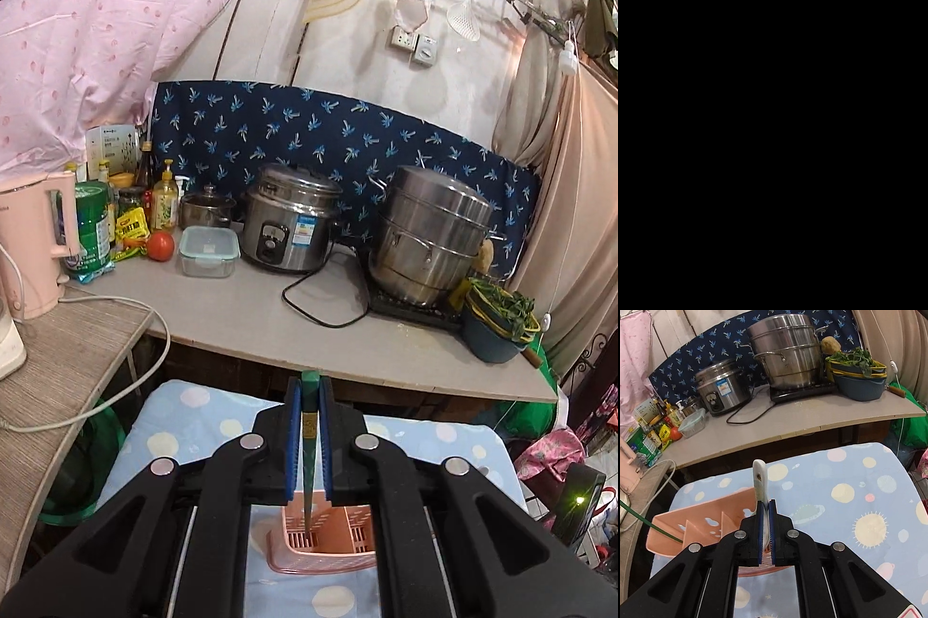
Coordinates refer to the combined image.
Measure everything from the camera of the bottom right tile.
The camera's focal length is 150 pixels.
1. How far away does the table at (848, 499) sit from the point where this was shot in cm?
Around 24.7 cm.
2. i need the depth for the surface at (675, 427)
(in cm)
Around 65.0 cm.
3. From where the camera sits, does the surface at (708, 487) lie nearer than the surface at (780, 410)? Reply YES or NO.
YES.
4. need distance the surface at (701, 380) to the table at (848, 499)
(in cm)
Around 73.4 cm.
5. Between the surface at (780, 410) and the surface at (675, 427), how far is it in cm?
Around 57.3 cm.
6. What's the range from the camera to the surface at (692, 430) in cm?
Around 60.7 cm.
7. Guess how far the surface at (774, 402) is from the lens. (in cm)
Around 59.2 cm.
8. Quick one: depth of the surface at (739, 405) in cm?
Around 66.8 cm.
